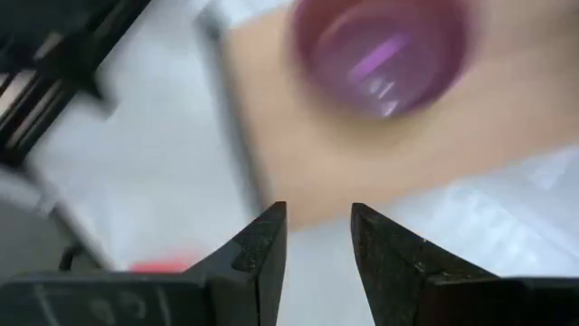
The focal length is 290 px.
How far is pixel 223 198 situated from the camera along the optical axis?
0.423 metres

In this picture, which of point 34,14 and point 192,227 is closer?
point 34,14

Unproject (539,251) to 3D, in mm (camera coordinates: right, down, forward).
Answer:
(214, 75, 250)

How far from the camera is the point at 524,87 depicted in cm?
22.4

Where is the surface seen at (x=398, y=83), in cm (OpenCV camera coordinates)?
(8.0, -6.0, 21.8)

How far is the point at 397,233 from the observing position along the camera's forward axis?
7.7cm

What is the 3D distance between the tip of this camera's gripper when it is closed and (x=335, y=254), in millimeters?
295

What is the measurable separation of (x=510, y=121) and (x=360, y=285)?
0.829 ft

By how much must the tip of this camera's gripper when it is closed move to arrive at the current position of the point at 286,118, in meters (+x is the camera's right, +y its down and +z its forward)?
(-0.015, -0.059, 0.150)

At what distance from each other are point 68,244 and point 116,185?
5.64 inches

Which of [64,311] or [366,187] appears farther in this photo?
[366,187]

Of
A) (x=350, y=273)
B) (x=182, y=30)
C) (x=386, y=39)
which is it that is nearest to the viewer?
(x=386, y=39)

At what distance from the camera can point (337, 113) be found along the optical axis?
9.92 inches

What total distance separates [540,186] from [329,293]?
0.257 metres

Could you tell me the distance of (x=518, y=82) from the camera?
225mm

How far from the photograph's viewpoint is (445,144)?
0.231 m

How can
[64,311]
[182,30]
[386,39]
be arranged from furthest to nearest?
1. [182,30]
2. [386,39]
3. [64,311]

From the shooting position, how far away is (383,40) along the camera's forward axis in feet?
0.702

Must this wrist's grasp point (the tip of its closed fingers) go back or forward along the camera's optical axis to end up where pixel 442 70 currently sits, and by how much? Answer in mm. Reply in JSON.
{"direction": "forward", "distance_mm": 94}

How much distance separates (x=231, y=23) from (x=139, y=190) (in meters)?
0.299

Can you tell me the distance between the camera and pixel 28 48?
25.0 cm

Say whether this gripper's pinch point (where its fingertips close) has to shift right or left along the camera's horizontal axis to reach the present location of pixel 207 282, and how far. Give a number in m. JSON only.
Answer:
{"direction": "left", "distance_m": 0.021}

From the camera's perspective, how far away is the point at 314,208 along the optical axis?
9.61 inches

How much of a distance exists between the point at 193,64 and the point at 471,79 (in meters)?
0.386

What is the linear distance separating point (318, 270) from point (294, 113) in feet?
0.741

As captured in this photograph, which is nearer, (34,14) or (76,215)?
(34,14)

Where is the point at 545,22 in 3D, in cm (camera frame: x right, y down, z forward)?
(19.8, -11.1, 22.6)
